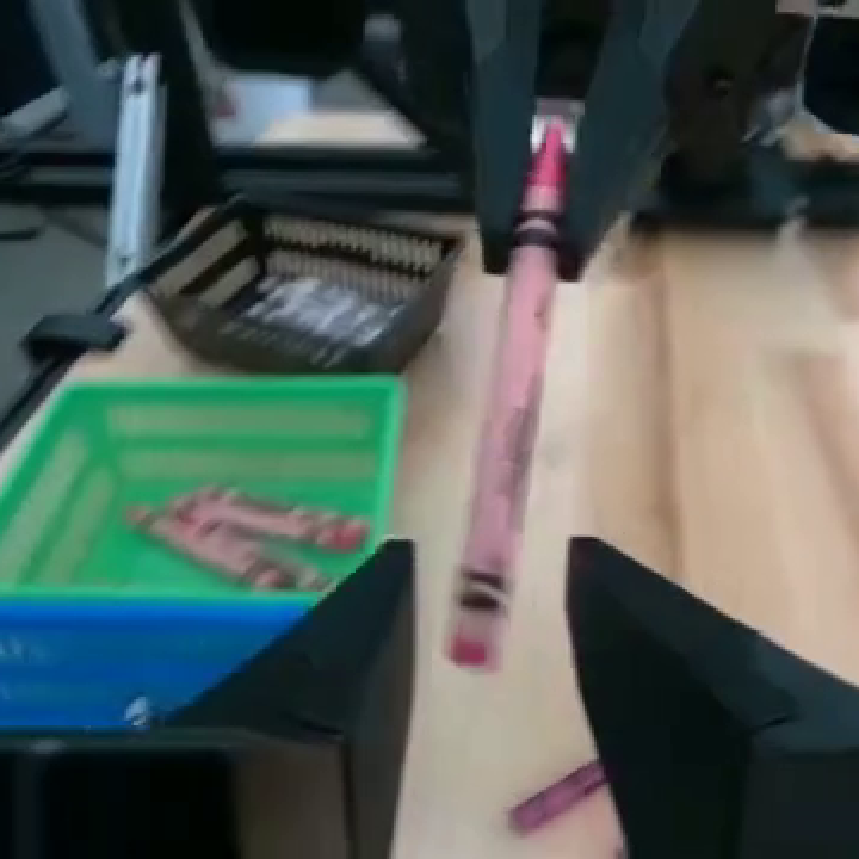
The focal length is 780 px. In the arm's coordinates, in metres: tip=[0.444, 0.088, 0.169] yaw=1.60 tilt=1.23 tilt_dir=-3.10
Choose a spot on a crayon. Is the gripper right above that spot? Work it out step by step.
Crayon: at (509, 394)
Spot straight below the gripper: (503, 565)
Gap right in the image: about 0.002 m
Gap up in the image: about 0.019 m
Image right, in the arm's axes = (cos(yaw), sin(yaw)) = (cos(1.60), sin(1.60)) = (-0.029, 1.000)
Image up, in the arm's axes = (-sin(yaw), cos(yaw)) = (-1.000, -0.029)
Move = gap right * image right + gap up * image up = 0.002 * (-0.029, 1.000) + 0.019 * (-1.000, -0.029) = (-0.019, 0.001) m
New position = tip + move = (0.444, 0.088) + (-0.019, 0.001) = (0.425, 0.089) m
Length of the move = sqrt((-0.019)^2 + 0.001^2) = 0.019 m
Lined up (within 0.02 m)? 0.019 < 0.02, so yes
